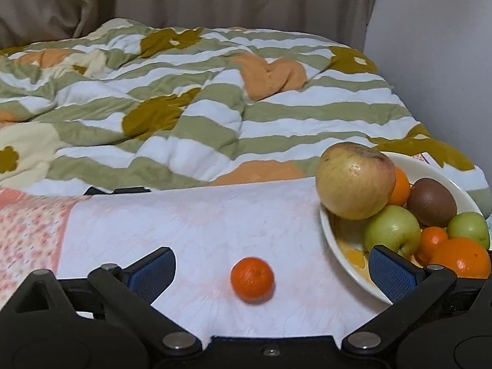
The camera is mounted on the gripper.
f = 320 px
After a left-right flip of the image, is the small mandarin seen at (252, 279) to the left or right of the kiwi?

right

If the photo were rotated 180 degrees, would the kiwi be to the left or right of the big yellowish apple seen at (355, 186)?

left

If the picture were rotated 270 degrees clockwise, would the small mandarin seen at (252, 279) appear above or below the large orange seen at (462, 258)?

below

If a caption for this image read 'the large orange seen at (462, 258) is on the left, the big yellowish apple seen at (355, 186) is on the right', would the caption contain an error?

yes

